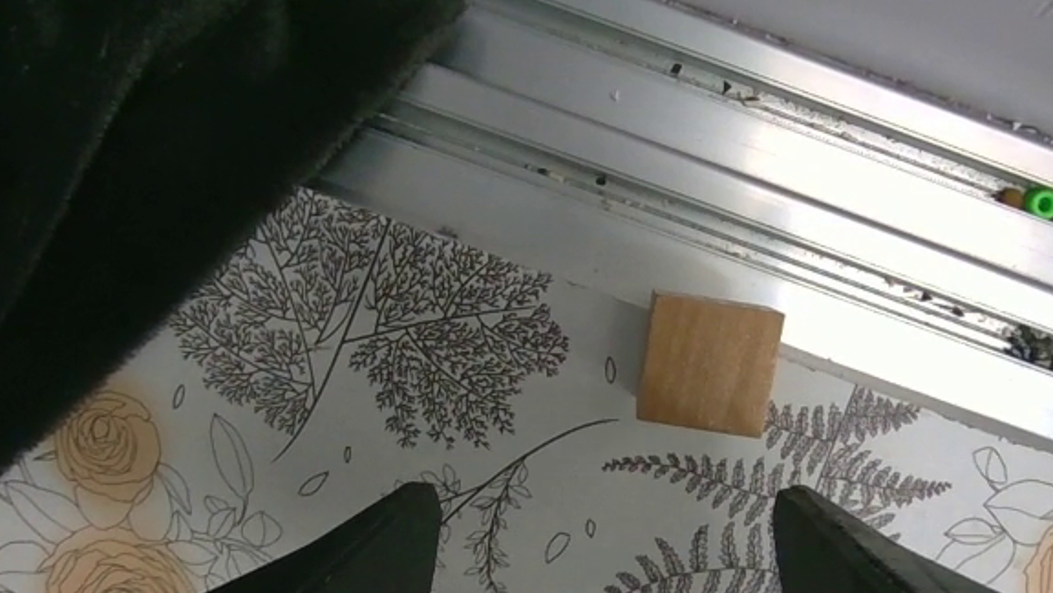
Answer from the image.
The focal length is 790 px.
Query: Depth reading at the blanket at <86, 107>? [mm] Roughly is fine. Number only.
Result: 158
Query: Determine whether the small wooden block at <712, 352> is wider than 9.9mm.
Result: yes
